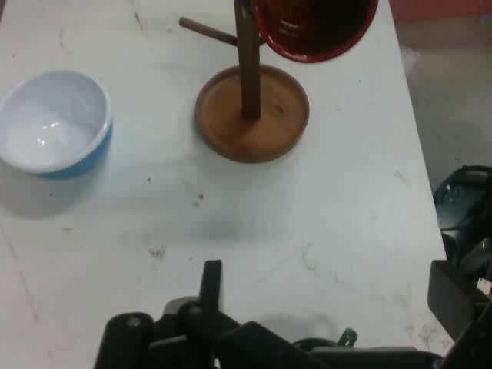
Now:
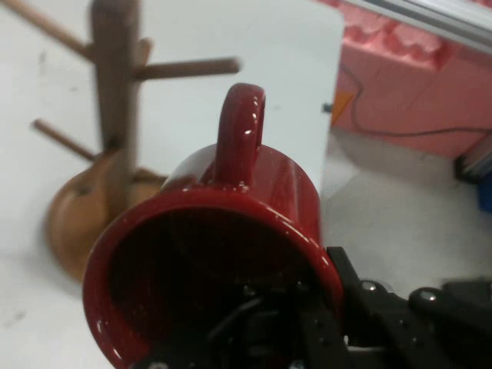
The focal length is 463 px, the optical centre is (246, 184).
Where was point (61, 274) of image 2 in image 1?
[219, 160]
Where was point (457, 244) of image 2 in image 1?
out of view
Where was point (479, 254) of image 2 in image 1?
out of view
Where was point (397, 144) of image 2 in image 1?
[447, 16]
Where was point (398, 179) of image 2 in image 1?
[460, 48]
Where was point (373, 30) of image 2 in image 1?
out of view
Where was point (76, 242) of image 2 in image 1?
[221, 132]
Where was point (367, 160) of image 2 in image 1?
[423, 41]
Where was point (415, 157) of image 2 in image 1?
[469, 23]
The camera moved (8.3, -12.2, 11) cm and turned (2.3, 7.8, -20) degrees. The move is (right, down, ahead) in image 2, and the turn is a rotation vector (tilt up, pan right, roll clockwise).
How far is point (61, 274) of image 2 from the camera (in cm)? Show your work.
In image 1: (219, 160)
Lens distortion: small
Without the rotation = (219, 160) rotated by (-2.3, -7.8, 20) degrees = (163, 159)
Shift in y = 159 − 274 = -115 px
Pixels from centre = 159 − 184 = -25 px
Depth = (focal length × move down − pixels from centre × move ahead) / shift = (463 × (-12.2) − (-25) × 11) / (-115) = (-5648.6 − (-275)) / (-115) = -5373.6 / (-115) = 46.7 cm
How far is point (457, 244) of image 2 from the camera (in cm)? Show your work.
In image 1: out of view, so can't triangulate
Depth ≈ 127.2 cm
